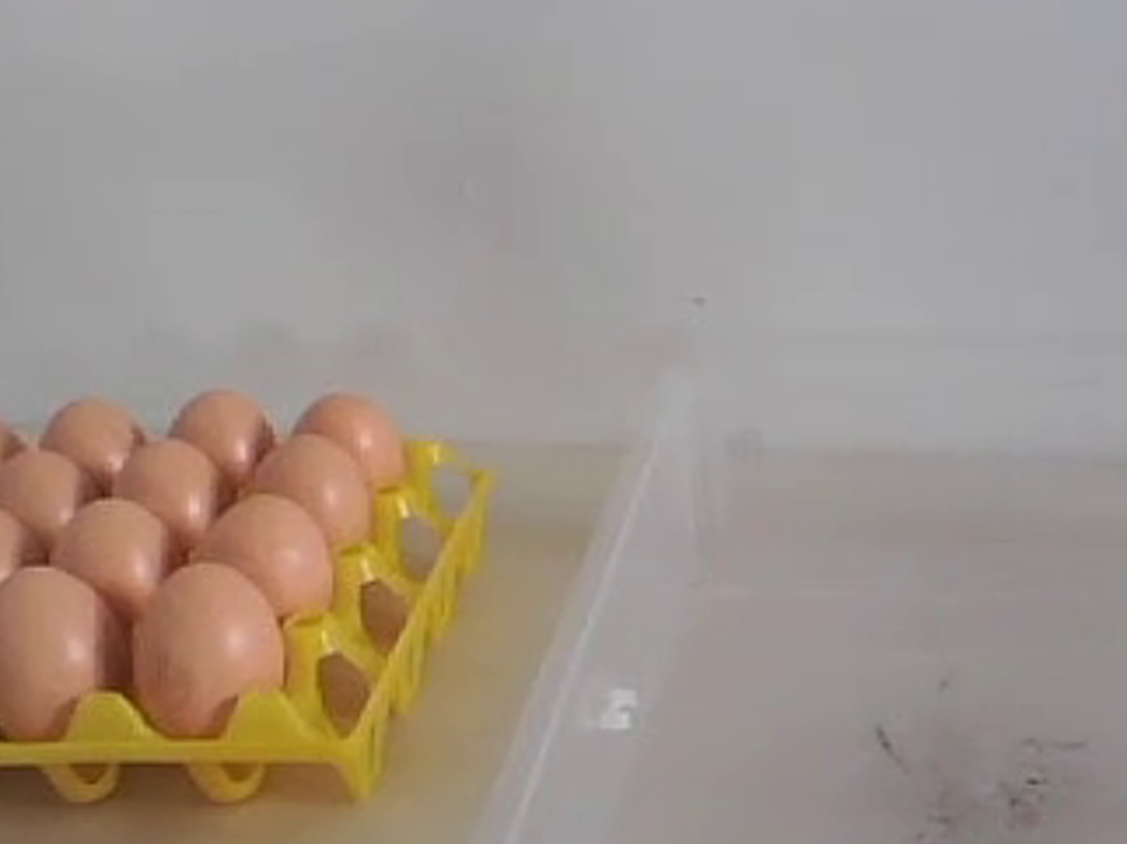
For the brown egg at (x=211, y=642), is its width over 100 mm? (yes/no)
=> No
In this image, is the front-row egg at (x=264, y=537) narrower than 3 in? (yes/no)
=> Yes
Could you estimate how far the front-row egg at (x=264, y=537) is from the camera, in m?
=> 0.562
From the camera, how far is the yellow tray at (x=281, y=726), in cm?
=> 51.4
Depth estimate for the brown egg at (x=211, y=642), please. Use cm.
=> 52.3
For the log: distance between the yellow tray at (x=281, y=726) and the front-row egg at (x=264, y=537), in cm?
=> 7.7
